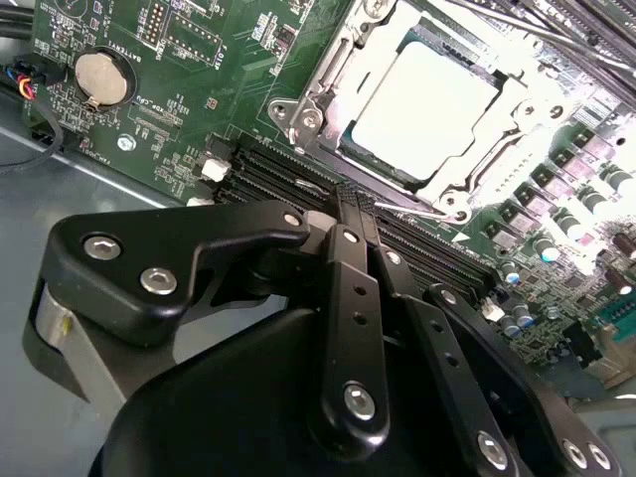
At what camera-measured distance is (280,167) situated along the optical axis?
0.17 m

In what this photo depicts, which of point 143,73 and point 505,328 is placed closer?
point 143,73

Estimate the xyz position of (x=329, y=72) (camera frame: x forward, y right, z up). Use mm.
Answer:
(145, 5, 61)

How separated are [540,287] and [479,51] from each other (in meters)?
0.13

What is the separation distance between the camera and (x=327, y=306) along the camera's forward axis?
0.08 meters

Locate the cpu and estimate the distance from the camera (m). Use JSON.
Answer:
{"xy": [424, 106], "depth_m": 0.148}

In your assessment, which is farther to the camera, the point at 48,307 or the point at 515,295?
the point at 515,295

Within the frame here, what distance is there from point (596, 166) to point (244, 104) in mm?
149

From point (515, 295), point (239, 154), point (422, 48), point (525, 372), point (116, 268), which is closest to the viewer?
point (116, 268)

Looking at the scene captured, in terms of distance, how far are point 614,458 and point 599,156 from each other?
4.69 inches

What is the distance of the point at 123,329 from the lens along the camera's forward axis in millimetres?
68

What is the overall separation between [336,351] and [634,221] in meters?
0.18

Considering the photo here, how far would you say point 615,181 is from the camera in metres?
0.16

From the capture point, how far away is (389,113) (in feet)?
0.49

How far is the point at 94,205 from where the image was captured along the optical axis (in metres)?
0.16

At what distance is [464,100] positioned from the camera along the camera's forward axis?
0.479ft

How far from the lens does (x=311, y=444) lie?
0.06 meters

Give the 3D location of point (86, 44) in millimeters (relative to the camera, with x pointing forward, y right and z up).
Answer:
(151, -89, 74)
